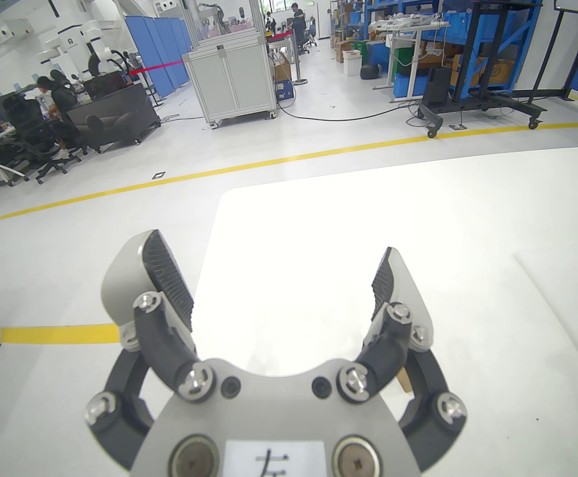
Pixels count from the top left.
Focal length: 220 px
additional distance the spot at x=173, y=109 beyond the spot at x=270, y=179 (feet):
7.1
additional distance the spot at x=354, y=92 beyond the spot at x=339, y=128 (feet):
2.5
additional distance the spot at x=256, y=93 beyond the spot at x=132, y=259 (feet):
8.4
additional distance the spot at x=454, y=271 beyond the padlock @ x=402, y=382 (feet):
0.2
